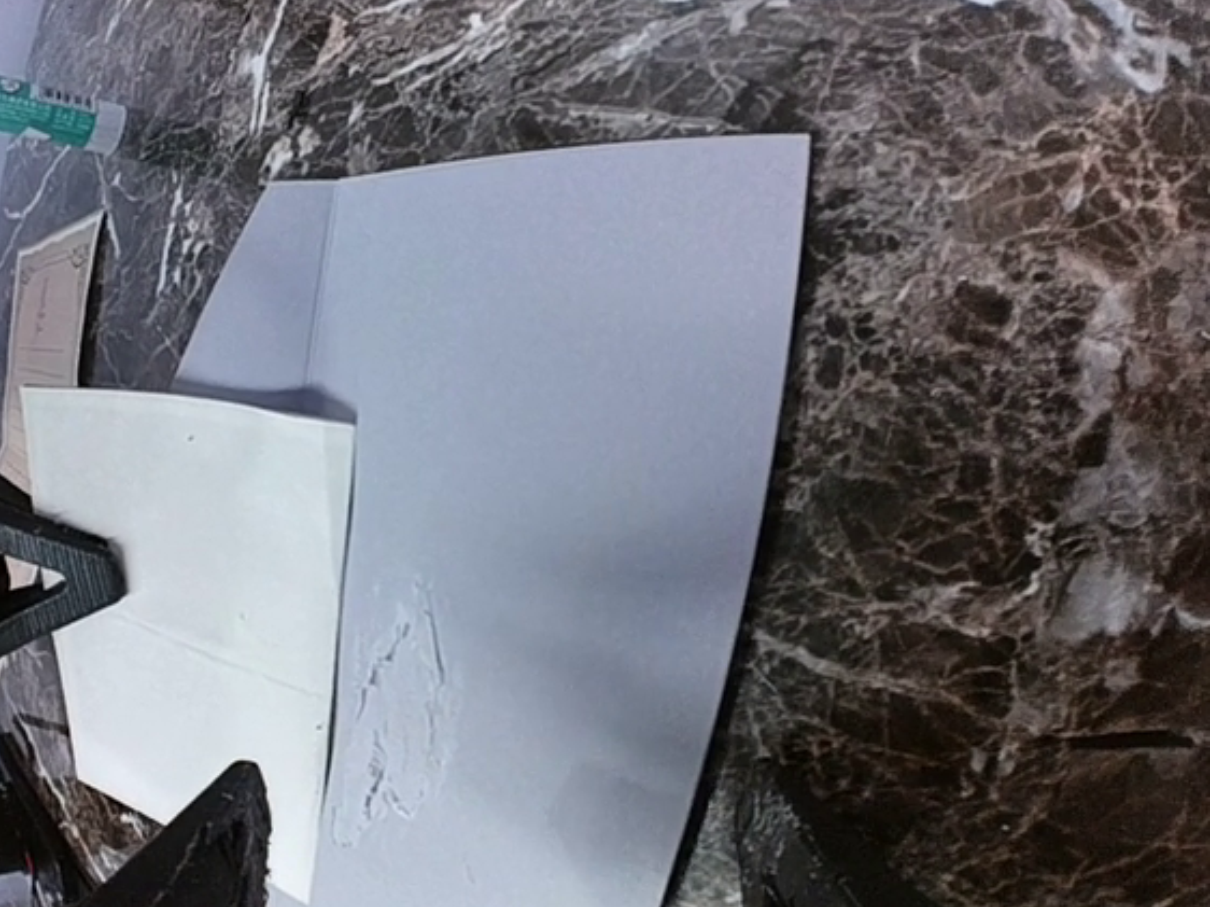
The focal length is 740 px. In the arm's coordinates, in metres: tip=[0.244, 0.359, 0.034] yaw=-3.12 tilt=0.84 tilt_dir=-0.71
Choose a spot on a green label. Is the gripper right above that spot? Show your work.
Green label: pixel (16, 108)
Where the gripper would land: (596, 756)
Gap right in the image ≈ -0.239 m
Gap up in the image ≈ 0.195 m
Image right, in the arm's axes = (cos(yaw), sin(yaw)) = (cos(-3.12), sin(-3.12)) = (-1.000, -0.022)
Image up, in the arm's axes = (-sin(yaw), cos(yaw)) = (0.022, -1.000)
Move = gap right × image right + gap up × image up = -0.239 × (-1.000, -0.022) + 0.195 × (0.022, -1.000) = (0.243, -0.190) m
Target = tip + move = (0.244, 0.359) + (0.243, -0.190) = (0.487, 0.169) m
Distance to move = √(0.243² + (-0.190)²) = 0.308 m
Lined up (within 0.02 m)? 0.308 ≥ 0.02, so no
